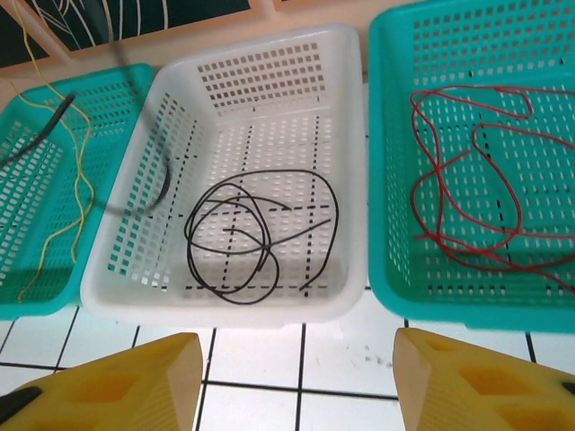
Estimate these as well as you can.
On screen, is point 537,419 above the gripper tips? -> No.
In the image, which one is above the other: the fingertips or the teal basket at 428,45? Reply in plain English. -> In the image, the teal basket at 428,45 is above the fingertips.
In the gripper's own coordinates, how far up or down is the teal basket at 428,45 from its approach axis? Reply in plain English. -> The TCP, moving up or down in gripper coordinates to center on the teal basket at 428,45, needs to go 71mm up.
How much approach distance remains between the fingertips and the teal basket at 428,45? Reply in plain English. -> In the pointing direction, the distance still to close between the jaws and the teal basket at 428,45 is 396mm.
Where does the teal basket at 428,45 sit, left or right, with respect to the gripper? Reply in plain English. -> To reach the teal basket at 428,45, the hand has to go right.
